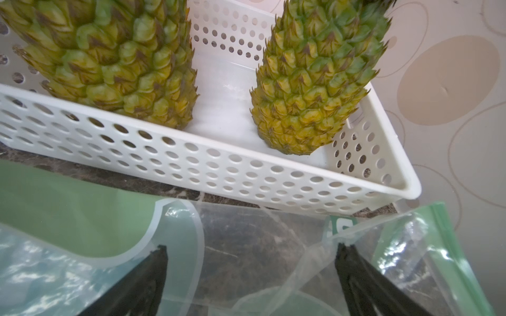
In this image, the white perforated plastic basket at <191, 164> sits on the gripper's left.
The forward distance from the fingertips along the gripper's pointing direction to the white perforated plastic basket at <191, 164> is 52 millimetres.
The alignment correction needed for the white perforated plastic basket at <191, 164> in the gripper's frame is 46 millimetres left and 25 millimetres up.
